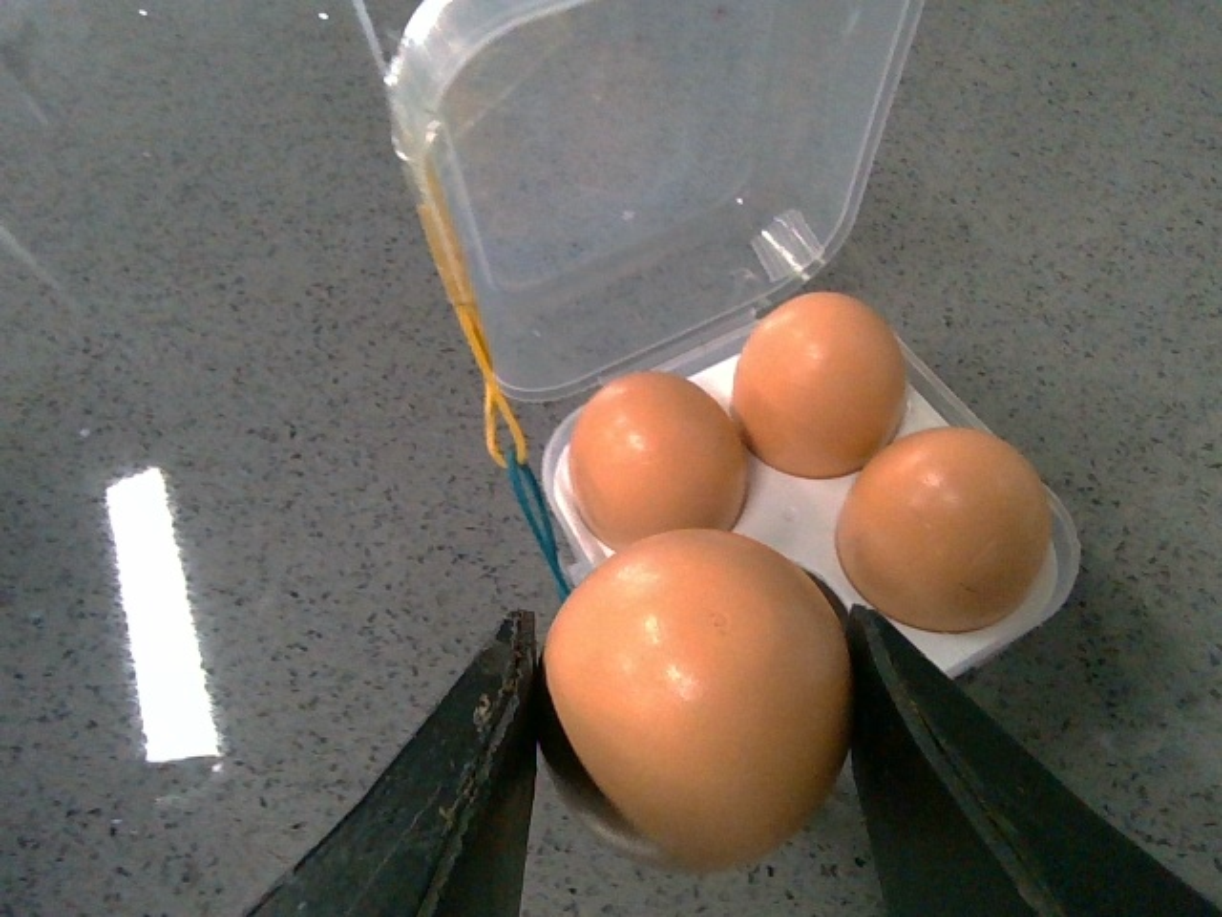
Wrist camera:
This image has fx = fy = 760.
<question>Would a 1 inch slot accommodate the top egg seen at [821, 386] widthwise? Yes or no?</question>
<answer>no</answer>
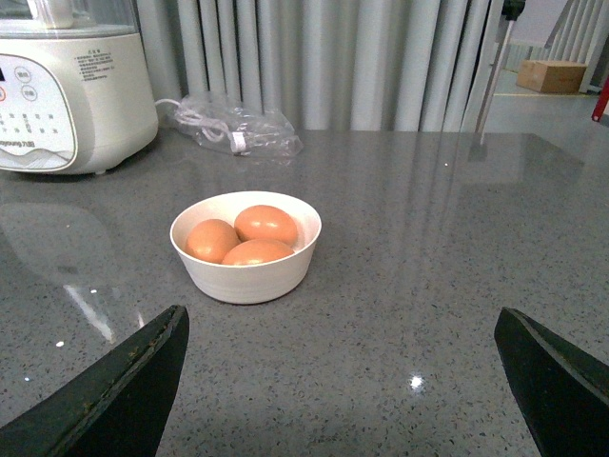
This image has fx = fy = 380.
<question>Would a 6 inches slot accommodate the white bowl seen at [248, 285] widthwise? Yes or no?</question>
<answer>yes</answer>
